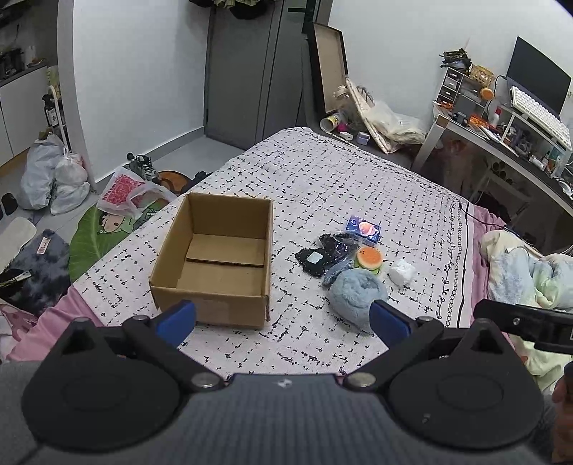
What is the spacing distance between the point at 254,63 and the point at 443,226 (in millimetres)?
1362

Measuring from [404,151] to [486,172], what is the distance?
0.405 m

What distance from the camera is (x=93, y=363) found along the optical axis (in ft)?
0.180

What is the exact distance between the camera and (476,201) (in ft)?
3.202

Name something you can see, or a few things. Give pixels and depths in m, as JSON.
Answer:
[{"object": "patterned bedspread", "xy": [358, 171], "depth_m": 0.752}]

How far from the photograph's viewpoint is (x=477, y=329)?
0.242 ft

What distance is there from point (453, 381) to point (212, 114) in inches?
76.90

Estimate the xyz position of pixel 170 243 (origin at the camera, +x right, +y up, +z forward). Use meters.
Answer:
(-0.171, -0.008, 0.377)

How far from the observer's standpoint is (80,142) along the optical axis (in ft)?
3.309

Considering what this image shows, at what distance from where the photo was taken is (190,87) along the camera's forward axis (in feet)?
4.764

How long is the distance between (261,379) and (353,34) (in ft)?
4.684

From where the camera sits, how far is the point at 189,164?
1.523 meters

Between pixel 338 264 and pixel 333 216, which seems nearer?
pixel 338 264

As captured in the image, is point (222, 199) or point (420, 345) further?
point (222, 199)

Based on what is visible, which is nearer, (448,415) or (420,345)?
(448,415)

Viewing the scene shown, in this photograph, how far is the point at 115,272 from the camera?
39.4 centimetres

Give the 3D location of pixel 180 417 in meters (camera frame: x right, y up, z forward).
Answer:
(-0.022, -0.039, 0.045)

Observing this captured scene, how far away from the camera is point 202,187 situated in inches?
23.40
